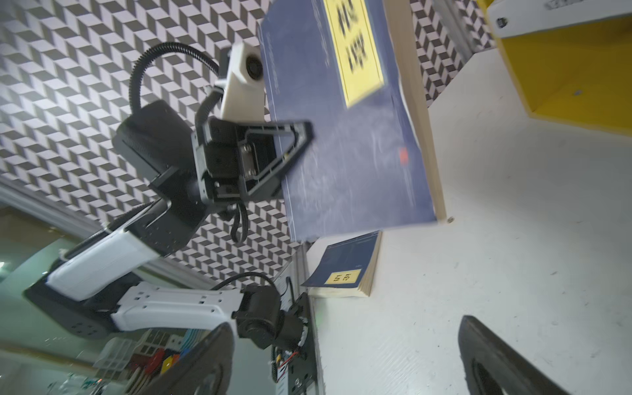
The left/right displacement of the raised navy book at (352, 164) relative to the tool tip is 20 mm to the right.
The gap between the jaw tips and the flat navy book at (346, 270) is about 345 mm.
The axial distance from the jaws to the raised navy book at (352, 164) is 79 mm.
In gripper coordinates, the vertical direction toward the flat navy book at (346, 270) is down.
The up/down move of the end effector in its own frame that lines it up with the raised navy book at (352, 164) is 43 mm up.
